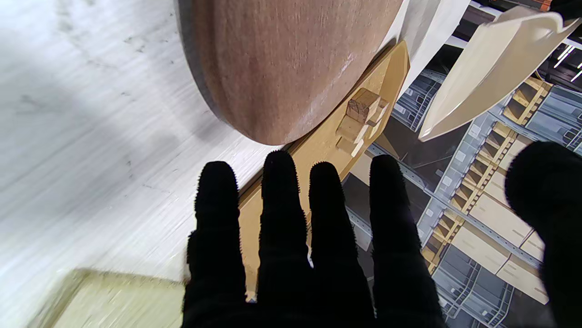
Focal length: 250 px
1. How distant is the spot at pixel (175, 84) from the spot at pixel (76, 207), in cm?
7.1 centimetres
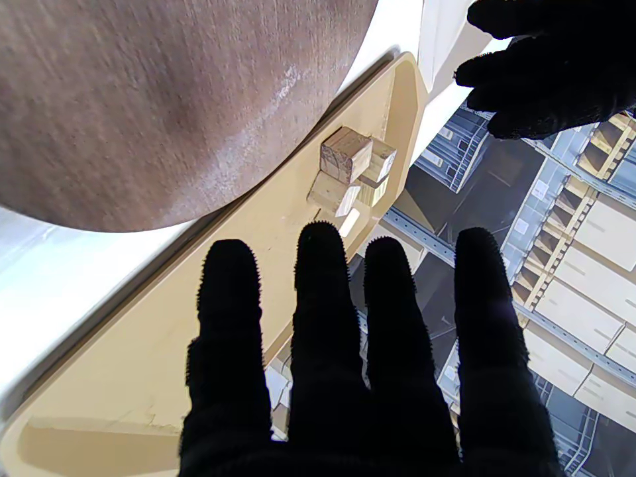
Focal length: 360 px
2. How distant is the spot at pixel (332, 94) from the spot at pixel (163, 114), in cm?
11.6 centimetres
